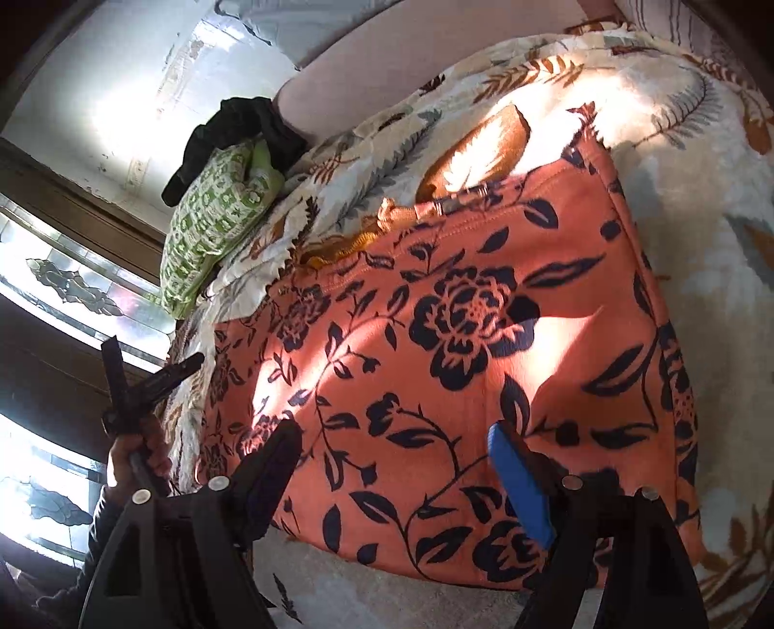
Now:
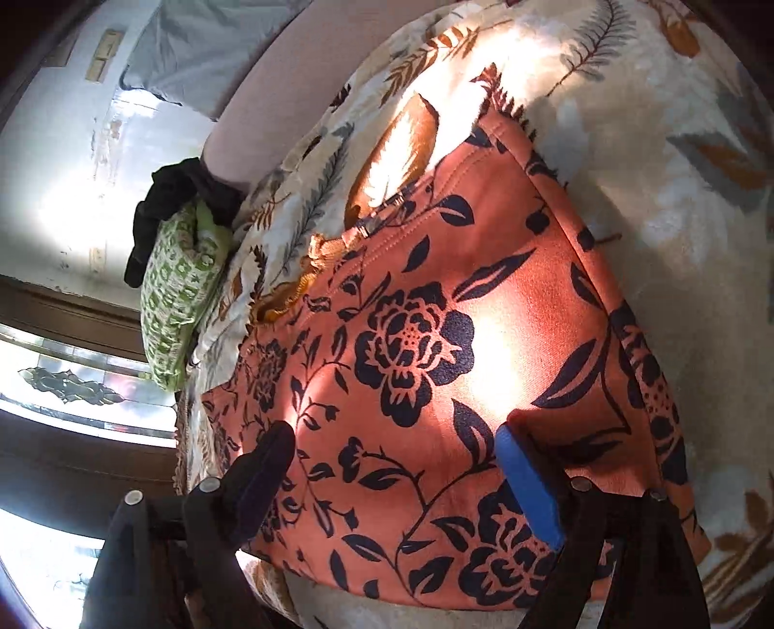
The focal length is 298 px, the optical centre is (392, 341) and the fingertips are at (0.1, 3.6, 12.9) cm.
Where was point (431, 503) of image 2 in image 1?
[465, 469]
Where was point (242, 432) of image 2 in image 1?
[253, 368]
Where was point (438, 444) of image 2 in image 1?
[481, 413]
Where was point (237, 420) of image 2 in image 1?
[250, 355]
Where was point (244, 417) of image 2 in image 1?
[260, 353]
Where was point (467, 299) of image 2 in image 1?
[537, 288]
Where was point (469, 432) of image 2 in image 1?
[512, 406]
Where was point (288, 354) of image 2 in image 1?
[332, 300]
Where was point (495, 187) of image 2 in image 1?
[580, 203]
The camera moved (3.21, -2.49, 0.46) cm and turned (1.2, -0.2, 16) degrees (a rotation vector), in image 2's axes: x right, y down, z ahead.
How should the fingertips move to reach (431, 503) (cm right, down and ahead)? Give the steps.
Match in image 1: (465, 469)
Lens distortion: too large to triangulate
Estimated depth ≈ 12.6 cm
Right of the camera ≈ 1.9 cm
Down from the camera ≈ 7.7 cm
Offset = (right, down, depth) - fingertips = (1.9, 7.7, 12.6) - (0.1, 3.6, 12.9) = (1.8, 4.1, -0.3) cm
Between the fingers? no
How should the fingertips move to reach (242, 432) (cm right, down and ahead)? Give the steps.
Match in image 1: (253, 368)
Lens distortion: too large to triangulate
Estimated depth ≈ 29.1 cm
Right of the camera ≈ -16.7 cm
Down from the camera ≈ 10.2 cm
Offset = (right, down, depth) - fingertips = (-16.7, 10.2, 29.1) - (0.1, 3.6, 12.9) = (-16.8, 6.6, 16.2) cm
Between the fingers? no
